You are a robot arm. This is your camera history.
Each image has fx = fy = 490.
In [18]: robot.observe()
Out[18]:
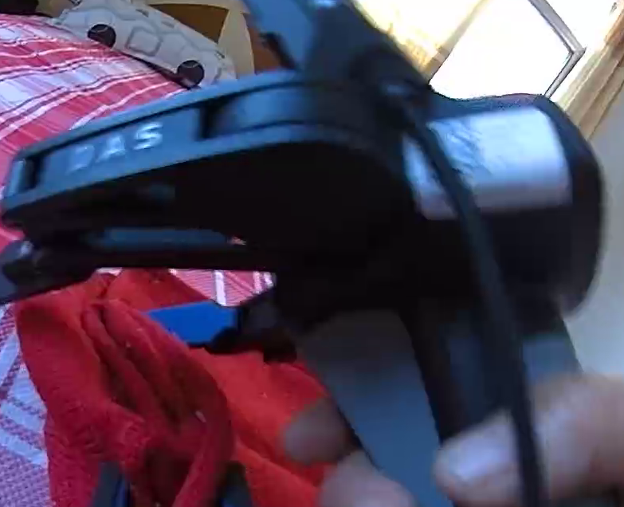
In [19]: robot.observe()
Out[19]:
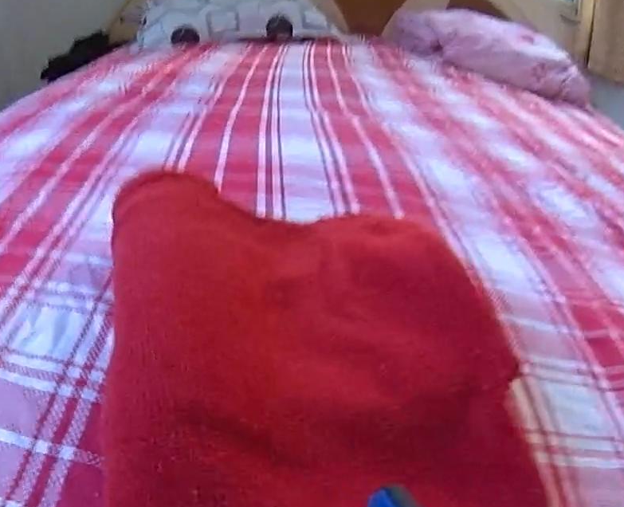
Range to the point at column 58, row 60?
1490 mm
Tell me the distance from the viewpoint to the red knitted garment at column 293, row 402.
180 mm
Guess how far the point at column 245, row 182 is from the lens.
464 mm
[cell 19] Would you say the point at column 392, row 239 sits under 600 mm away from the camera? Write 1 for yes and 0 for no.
1
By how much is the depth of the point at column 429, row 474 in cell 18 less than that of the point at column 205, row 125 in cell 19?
517 mm
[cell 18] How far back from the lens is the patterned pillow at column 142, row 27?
1190 mm
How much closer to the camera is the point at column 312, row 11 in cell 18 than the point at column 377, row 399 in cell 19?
72 mm
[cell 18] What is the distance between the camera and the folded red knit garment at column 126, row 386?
134 mm
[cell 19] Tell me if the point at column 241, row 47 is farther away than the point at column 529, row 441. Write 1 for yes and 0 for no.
1
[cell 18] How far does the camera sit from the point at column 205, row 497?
100 mm
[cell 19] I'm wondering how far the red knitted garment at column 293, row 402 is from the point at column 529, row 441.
153 mm
